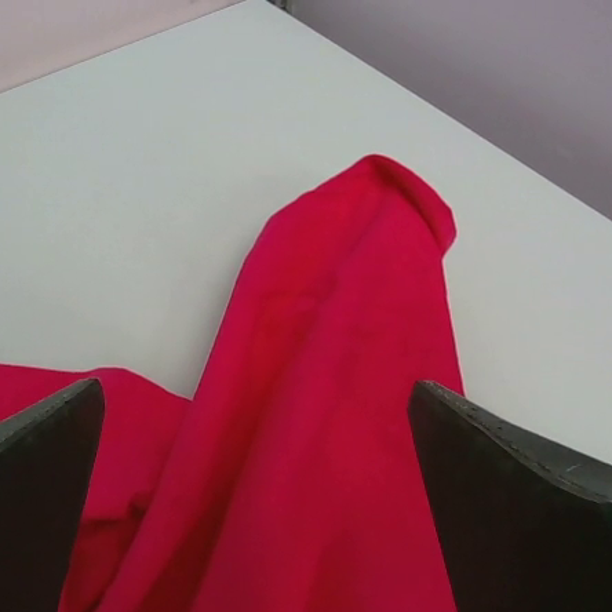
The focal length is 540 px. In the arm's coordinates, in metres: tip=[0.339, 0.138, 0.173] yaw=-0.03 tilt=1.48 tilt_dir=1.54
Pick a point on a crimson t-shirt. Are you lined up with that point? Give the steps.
Crimson t-shirt: pixel (323, 455)
Going straight down, the gripper lands at: (252, 525)
Gap right in the image ≈ 0.037 m
Gap up in the image ≈ 0.036 m
Image right, in the arm's axes = (cos(yaw), sin(yaw)) = (cos(-0.03), sin(-0.03)) = (1.000, -0.030)
Image up, in the arm's axes = (-sin(yaw), cos(yaw)) = (0.030, 1.000)
Move = gap right * image right + gap up * image up = 0.037 * (1.000, -0.030) + 0.036 * (0.030, 1.000) = (0.038, 0.035) m
New position = tip + move = (0.339, 0.138) + (0.038, 0.035) = (0.377, 0.173) m
Distance to move = sqrt(0.038^2 + 0.035^2) = 0.052 m
Lined up (within 0.02 m)? 0.052 >= 0.02, so no
